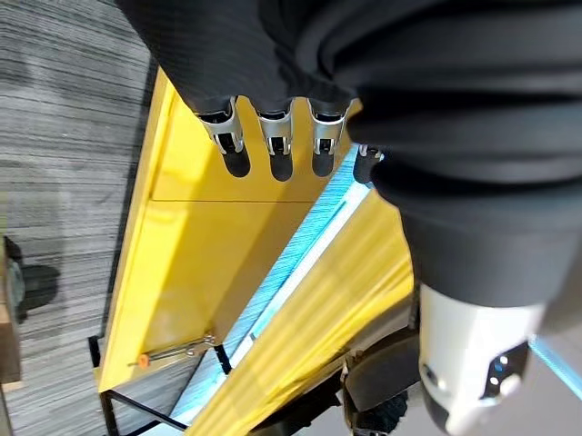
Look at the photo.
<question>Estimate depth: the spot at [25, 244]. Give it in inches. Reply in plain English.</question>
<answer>Seen from the camera, the spot at [25, 244] lies at a depth of 26.2 in.</answer>
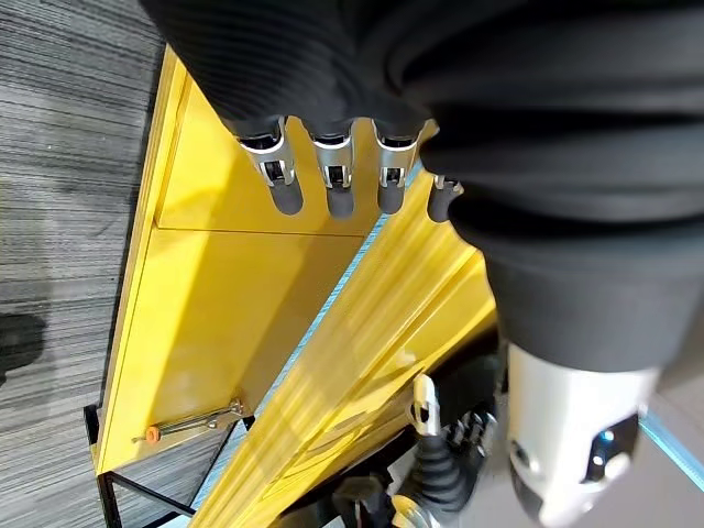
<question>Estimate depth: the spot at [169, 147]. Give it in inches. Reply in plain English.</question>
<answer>Seen from the camera, the spot at [169, 147] lies at a depth of 16.6 in.</answer>
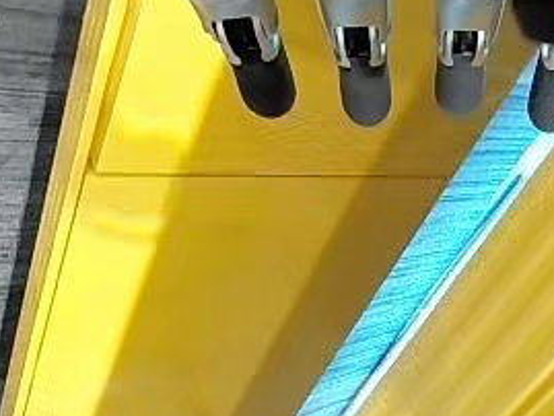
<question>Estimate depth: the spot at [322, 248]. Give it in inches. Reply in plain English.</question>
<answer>Seen from the camera, the spot at [322, 248] lies at a depth of 31.8 in.</answer>
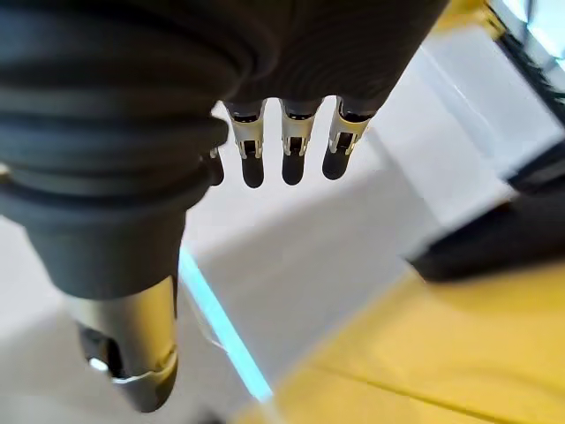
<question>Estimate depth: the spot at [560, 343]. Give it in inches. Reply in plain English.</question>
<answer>Seen from the camera, the spot at [560, 343] lies at a depth of 6.3 in.</answer>
